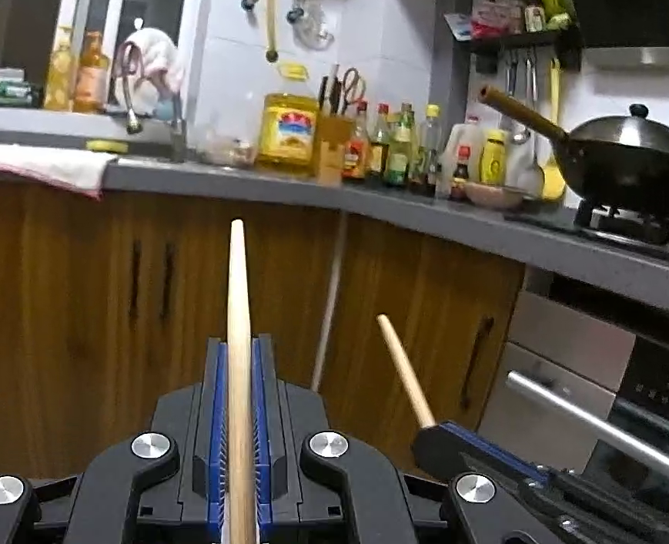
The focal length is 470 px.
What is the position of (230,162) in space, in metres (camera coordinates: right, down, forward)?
(-0.281, -0.299, 1.257)

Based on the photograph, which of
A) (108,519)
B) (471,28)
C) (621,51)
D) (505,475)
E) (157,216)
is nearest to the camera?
(108,519)

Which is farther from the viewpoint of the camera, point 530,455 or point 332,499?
point 530,455

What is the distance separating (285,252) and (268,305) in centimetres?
11.9

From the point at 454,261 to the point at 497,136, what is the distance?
694 mm

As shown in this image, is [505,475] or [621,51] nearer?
[505,475]

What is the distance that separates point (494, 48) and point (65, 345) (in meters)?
1.348

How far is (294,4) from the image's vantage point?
54.11 inches

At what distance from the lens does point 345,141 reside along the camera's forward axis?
52.84 inches

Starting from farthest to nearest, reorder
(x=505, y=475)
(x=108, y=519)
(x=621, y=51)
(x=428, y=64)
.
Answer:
(x=428, y=64)
(x=621, y=51)
(x=505, y=475)
(x=108, y=519)

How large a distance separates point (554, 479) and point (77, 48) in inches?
61.28

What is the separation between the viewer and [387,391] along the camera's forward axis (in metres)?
0.891

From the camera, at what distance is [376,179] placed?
128.1 centimetres

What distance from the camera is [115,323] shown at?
0.837m

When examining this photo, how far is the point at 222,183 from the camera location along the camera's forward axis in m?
0.851

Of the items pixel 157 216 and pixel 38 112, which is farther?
pixel 38 112

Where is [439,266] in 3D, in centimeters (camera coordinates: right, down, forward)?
(17.6, -0.8, 78.4)

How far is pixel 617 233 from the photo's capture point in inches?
30.67

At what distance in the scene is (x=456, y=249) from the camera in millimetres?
752

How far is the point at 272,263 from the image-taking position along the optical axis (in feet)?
3.209

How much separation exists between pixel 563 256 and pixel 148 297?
0.717 m

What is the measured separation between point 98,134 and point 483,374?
1158 millimetres

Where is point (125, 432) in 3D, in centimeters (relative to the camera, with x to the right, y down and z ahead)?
(-43.4, 35.6, 91.3)
